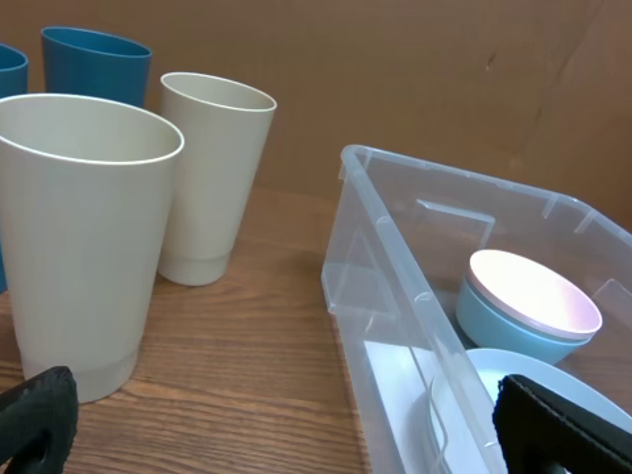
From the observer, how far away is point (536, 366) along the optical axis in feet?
1.157

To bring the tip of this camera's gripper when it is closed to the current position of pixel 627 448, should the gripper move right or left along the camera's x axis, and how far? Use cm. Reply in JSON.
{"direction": "right", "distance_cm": 5.3}

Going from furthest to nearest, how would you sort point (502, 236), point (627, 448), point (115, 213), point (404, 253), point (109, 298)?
point (502, 236) → point (404, 253) → point (109, 298) → point (115, 213) → point (627, 448)

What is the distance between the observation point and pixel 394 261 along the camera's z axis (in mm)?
240

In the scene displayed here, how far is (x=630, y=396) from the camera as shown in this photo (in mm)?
372

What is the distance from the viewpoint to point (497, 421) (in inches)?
3.89

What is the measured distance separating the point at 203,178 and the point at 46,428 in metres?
0.254

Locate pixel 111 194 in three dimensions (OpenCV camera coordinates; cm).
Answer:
(-9.1, -1.9, 18.3)

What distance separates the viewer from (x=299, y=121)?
580 millimetres

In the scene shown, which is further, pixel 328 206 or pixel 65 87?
pixel 328 206

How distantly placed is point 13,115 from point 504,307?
1.217ft

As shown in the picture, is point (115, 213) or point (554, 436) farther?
point (115, 213)

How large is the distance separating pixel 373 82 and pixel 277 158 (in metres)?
0.163

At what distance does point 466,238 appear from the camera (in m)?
0.465

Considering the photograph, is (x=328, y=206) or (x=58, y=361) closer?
(x=58, y=361)

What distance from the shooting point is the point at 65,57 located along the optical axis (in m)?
0.328

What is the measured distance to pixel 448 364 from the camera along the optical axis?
0.177 m

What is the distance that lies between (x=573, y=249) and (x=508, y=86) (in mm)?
252

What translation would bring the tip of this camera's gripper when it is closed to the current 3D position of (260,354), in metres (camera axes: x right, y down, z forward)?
(-0.037, 0.058, 0.237)

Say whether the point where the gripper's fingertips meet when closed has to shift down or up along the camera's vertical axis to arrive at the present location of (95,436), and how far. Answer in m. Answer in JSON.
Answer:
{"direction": "down", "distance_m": 0.082}

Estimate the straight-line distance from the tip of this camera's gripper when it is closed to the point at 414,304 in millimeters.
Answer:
126

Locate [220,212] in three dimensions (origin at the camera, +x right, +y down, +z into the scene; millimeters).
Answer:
(-78, -20, 346)

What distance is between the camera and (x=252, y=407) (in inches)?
11.37

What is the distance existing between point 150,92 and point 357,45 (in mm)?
271

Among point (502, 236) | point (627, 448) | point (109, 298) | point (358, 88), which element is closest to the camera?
point (627, 448)

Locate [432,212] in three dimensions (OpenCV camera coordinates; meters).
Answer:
(0.118, -0.025, 0.444)

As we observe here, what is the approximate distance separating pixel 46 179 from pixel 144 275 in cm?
7.7
